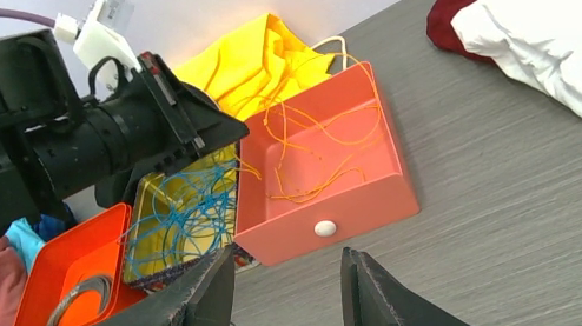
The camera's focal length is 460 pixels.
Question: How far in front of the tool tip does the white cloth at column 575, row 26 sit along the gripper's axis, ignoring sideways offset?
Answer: 0.277 meters

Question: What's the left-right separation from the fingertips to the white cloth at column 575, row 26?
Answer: right: 0.232 meters

